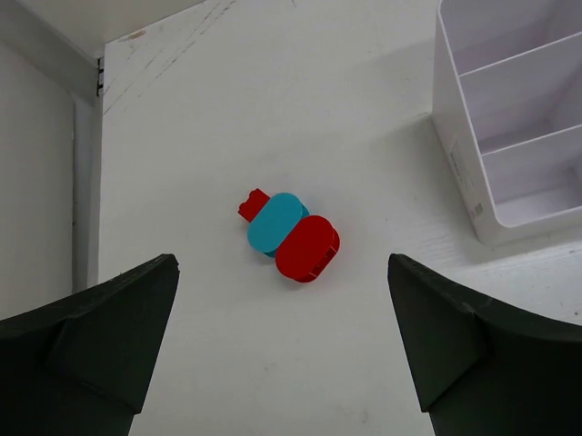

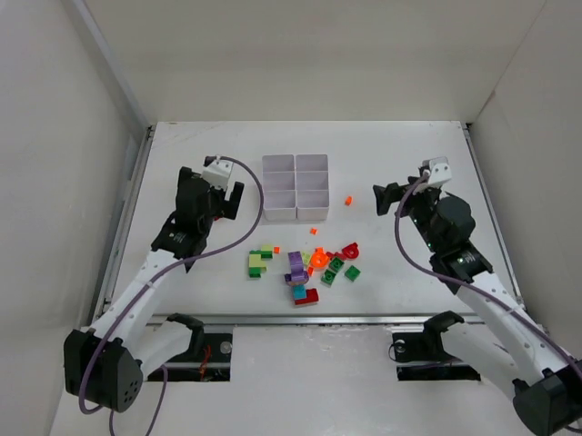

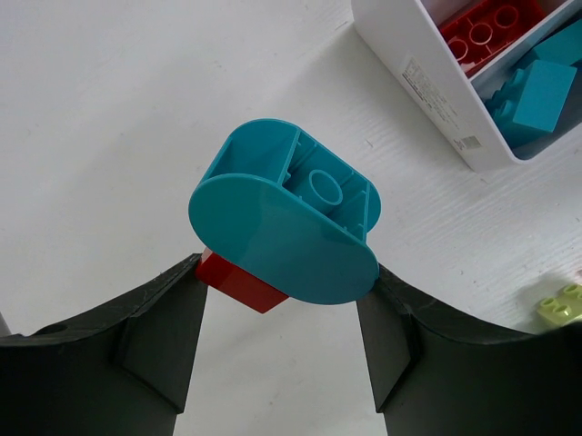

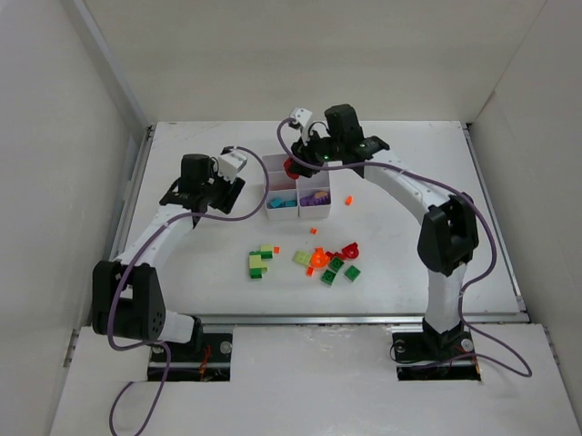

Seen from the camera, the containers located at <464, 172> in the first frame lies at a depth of 285 millimetres.
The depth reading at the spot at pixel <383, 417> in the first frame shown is 292 millimetres.
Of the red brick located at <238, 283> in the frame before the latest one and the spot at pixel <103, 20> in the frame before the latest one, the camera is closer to the red brick located at <238, 283> in the frame before the latest one.
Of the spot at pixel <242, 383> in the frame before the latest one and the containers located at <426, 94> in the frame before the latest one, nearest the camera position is the containers located at <426, 94> in the frame before the latest one.
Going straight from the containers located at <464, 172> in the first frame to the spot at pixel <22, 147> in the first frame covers 546 millimetres.
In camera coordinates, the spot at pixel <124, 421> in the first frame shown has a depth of 107 millimetres.
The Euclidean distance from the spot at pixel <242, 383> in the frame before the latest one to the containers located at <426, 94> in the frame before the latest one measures 249 millimetres.
